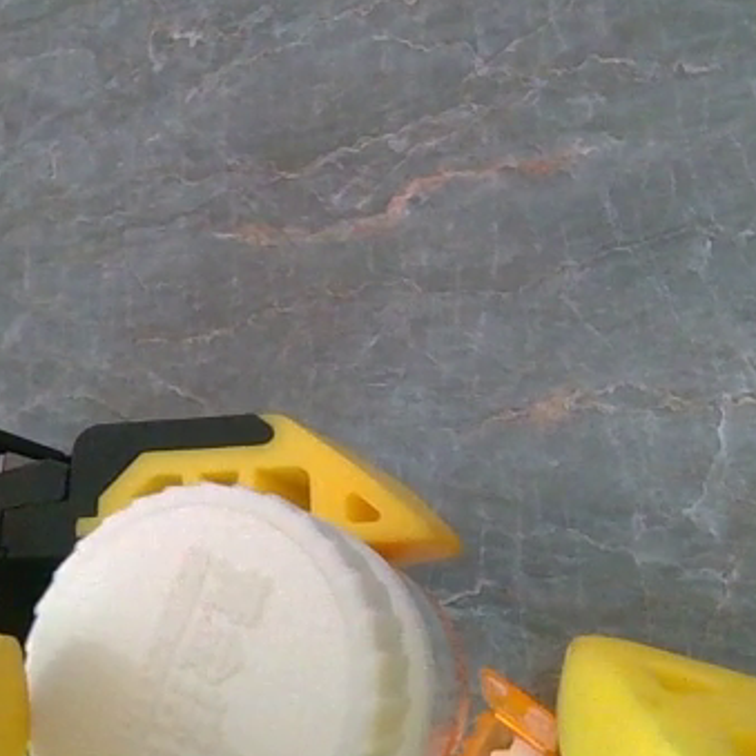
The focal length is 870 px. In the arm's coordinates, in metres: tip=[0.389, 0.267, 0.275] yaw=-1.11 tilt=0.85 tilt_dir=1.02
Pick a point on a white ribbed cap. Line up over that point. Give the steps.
White ribbed cap: pixel (233, 658)
Where the gripper would land: (293, 677)
Error right in the picture ≈ -0.004 m
Error up in the picture ≈ 0.002 m
Picture right, in the arm's axes = (cos(yaw), sin(yaw)) = (cos(-1.11), sin(-1.11)) = (0.445, -0.896)
Picture up, in the arm's axes = (-sin(yaw), cos(yaw)) = (0.896, 0.445)
Move = error right × picture right + error up × picture up = -0.004 × (0.445, -0.896) + 0.002 × (0.896, 0.445) = (0.000, 0.004) m
Target = tip + move = (0.389, 0.267) + (0.000, 0.004) = (0.389, 0.271) m
Distance to move = √(0.000² + 0.004²) = 0.004 m
Lined up before moving (within 0.02 m)? 0.004 < 0.02, so yes
